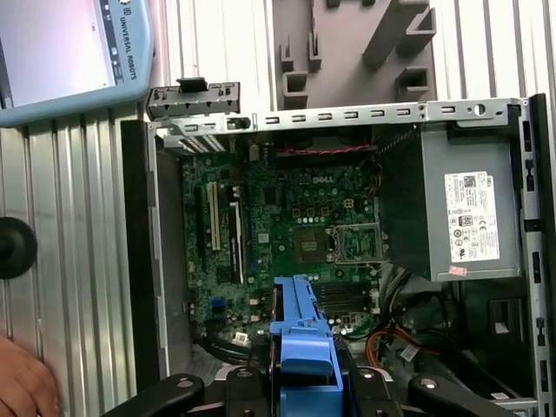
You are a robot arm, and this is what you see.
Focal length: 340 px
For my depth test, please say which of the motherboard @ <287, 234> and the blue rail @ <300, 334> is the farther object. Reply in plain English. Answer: The farther one is the motherboard.
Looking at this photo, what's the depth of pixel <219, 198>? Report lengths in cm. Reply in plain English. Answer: Close to 43.6cm.
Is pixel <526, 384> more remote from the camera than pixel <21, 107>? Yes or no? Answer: no
